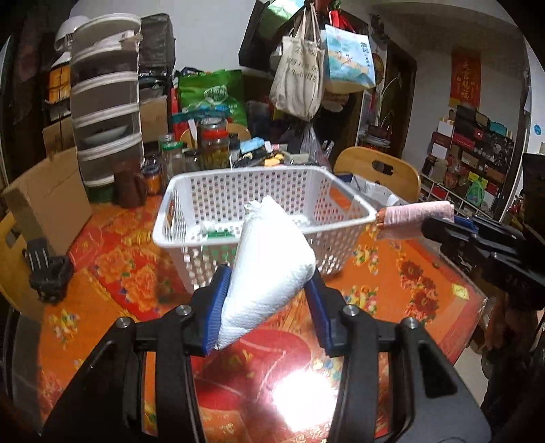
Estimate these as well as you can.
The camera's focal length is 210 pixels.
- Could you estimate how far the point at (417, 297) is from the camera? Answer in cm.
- 29.1 cm
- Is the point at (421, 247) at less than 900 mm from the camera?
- yes
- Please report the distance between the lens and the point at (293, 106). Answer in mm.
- 871 mm
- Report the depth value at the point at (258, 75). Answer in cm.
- 124.3 cm
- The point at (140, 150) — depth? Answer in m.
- 0.568 m
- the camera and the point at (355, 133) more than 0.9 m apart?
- yes
